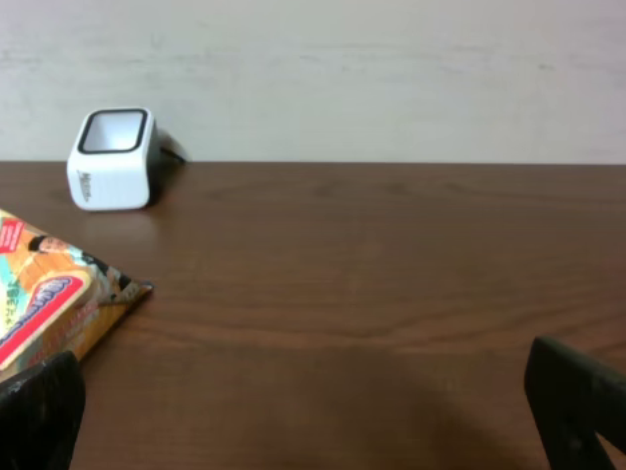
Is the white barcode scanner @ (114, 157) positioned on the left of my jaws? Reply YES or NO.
YES

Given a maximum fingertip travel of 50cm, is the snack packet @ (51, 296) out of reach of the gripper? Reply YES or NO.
NO

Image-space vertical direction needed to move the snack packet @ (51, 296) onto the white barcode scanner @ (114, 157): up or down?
up

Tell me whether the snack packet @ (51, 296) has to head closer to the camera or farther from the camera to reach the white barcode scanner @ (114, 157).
farther

